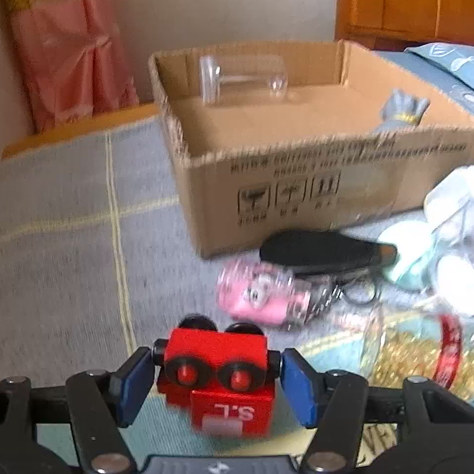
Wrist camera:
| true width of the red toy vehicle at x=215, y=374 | 4.4 cm |
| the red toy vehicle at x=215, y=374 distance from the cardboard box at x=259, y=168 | 11.5 cm |
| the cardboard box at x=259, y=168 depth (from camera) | 19.5 cm |
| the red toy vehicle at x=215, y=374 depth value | 13.4 cm |
